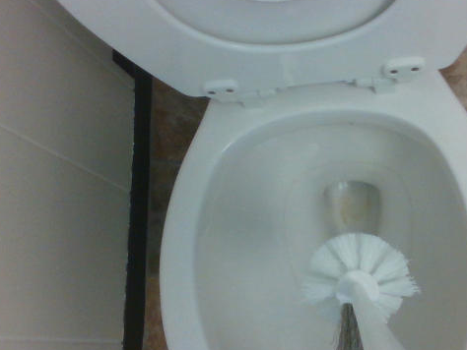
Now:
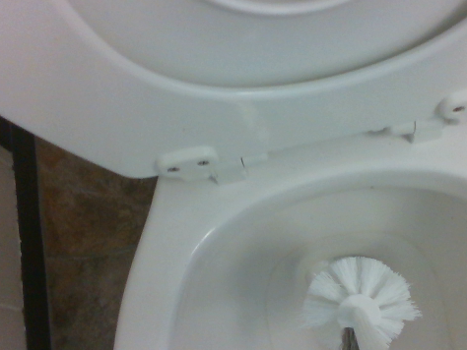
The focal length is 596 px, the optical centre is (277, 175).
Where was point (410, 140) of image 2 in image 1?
[374, 91]
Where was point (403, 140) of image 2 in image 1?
[370, 90]
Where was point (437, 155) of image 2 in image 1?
[392, 105]
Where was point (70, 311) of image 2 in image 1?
[164, 201]
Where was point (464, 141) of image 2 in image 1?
[410, 96]
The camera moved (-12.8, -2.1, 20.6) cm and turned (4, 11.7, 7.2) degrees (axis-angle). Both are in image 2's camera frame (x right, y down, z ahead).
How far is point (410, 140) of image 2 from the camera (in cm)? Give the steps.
Match in image 1: (374, 91)
Lens distortion: small
Without the rotation = (374, 91) rotated by (-4, -11.7, -7.2) degrees = (243, 130)
Parallax in x = 243 - 410 = -167 px
Pixels from centre = 243 - 277 = -34 px
Depth = (focal length * move right - pixels from centre * move ahead) / parallax = (596 * (-12.8) - (-34) * 20.6) / (-167) = (-7628.8 - (-700.4)) / (-167) = -6928.4 / (-167) = 41.5 cm
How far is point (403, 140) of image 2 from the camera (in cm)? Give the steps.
Match in image 1: (370, 90)
Lens distortion: small
Without the rotation = (370, 90) rotated by (-4, -11.7, -7.2) degrees = (239, 130)
Parallax in x = 239 - 403 = -164 px
Pixels from centre = 239 - 277 = -38 px
Depth = (focal length * move right - pixels from centre * move ahead) / parallax = (596 * (-12.8) - (-38) * 20.6) / (-164) = (-7628.8 - (-782.8)) / (-164) = -6846 / (-164) = 41.7 cm
